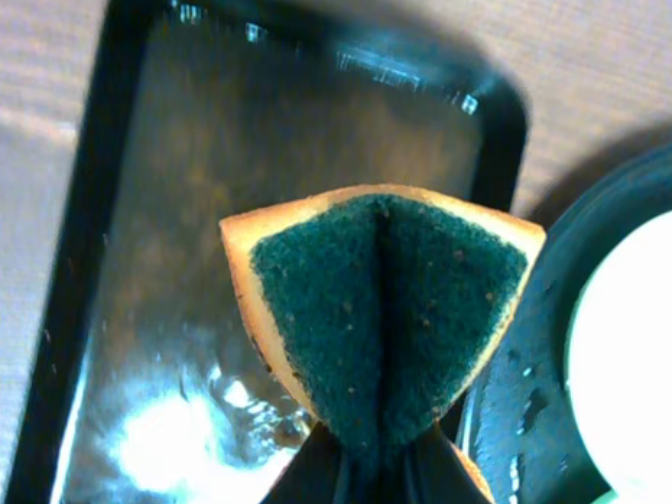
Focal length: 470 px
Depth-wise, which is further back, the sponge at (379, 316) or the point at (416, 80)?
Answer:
point at (416, 80)
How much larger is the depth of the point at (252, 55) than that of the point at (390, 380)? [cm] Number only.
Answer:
16.2
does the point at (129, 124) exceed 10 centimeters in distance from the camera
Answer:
Yes
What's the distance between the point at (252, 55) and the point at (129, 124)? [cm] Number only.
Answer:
6.6
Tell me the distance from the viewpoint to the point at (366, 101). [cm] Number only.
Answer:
24.2
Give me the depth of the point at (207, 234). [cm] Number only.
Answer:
23.4
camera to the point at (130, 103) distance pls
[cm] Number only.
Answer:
22.1
